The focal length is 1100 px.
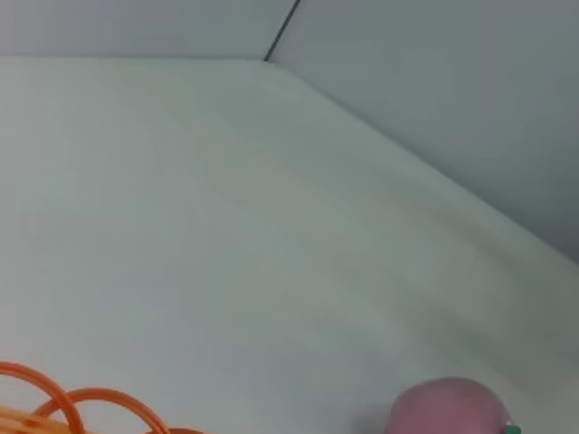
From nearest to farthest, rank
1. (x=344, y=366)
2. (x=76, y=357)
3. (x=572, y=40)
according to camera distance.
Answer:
(x=76, y=357)
(x=344, y=366)
(x=572, y=40)

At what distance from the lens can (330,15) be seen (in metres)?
0.93

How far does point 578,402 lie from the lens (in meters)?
0.67

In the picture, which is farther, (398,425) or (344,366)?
(344,366)

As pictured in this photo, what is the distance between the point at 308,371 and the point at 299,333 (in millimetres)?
33

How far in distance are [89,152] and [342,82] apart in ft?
1.18

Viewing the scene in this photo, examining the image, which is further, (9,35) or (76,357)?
(9,35)

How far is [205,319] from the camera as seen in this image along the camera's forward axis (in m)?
0.53

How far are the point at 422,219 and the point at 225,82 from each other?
19.1 cm

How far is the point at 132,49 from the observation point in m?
0.78

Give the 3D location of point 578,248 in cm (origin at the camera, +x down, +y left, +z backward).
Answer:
(2.5, -22.8, -89.1)

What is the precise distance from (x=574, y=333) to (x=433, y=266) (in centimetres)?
11.2

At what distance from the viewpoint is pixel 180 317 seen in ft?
1.71

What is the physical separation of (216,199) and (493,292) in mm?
215

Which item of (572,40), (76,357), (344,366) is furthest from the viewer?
(572,40)

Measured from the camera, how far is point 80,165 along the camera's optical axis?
610mm

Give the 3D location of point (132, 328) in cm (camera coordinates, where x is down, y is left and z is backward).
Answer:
(5.0, 7.0, -49.3)

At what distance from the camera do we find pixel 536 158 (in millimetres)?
884

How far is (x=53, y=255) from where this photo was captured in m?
0.51

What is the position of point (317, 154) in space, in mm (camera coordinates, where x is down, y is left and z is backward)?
(-47, -21, -834)

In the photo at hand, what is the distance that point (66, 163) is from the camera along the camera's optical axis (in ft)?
1.98

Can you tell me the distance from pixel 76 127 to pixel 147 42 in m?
0.15

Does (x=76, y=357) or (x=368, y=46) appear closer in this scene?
(x=76, y=357)
